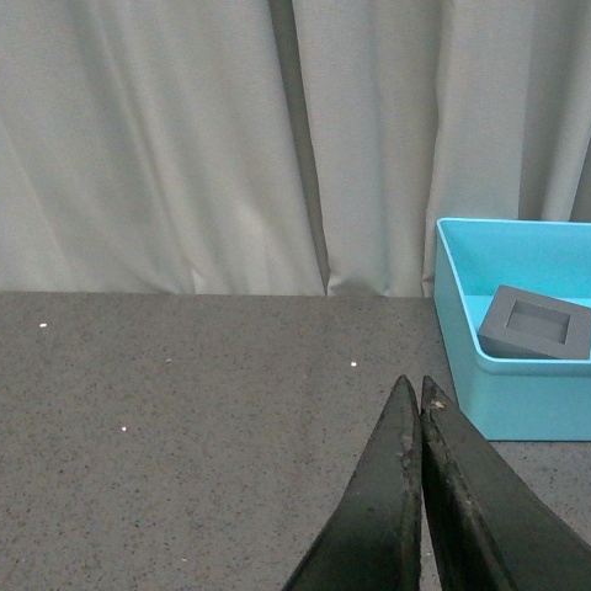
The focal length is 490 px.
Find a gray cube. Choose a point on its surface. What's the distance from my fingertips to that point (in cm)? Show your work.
Where the fingertips would meet: pixel (409, 391), depth: about 10.2 cm
Gray cube: pixel (526, 325), depth: about 44.3 cm
Forward = object depth - fingertip depth = 44.3 - 10.2 = 34.1 cm
Right of the fingertips: about 14.0 cm
Down from the fingertips: about 0.2 cm
Straight-line distance = sqrt(forward^2 + right^2 + down^2) = sqrt(34.1^2 + 14.0^2 + 0.2^2) = 36.9 cm
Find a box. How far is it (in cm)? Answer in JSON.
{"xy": [562, 415], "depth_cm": 39.9}
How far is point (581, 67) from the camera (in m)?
0.46
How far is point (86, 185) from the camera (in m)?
0.51
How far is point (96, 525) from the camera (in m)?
0.35
